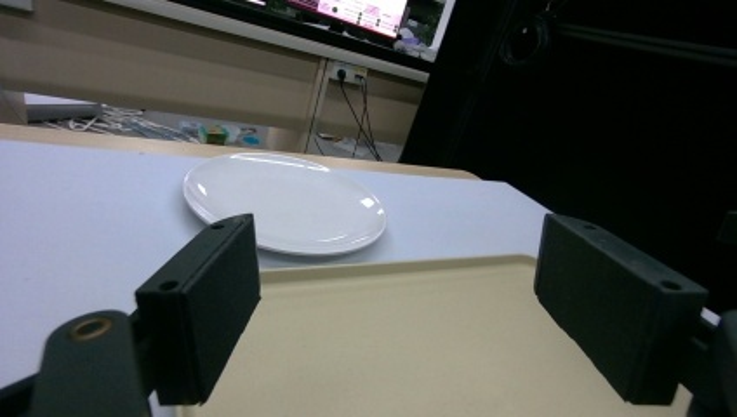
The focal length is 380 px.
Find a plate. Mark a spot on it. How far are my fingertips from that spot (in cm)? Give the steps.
Where the fingertips would meet: pixel (400, 233), depth ≈ 11.4 cm
Plate: pixel (287, 204), depth ≈ 40.2 cm
Ahead = object depth − fingertip depth = 40.2 − 11.4 = 28.8 cm
Right of the fingertips ≈ -9.6 cm
Down from the fingertips ≈ -1.3 cm
Total distance = √(ahead² + right² + down²) = √(28.8² + (-9.6)² + (-1.3)²) = 30.4 cm
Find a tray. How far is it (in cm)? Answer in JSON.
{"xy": [418, 332], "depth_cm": 29.1}
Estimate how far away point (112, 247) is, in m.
0.269
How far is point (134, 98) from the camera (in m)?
1.330
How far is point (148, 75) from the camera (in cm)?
131.0
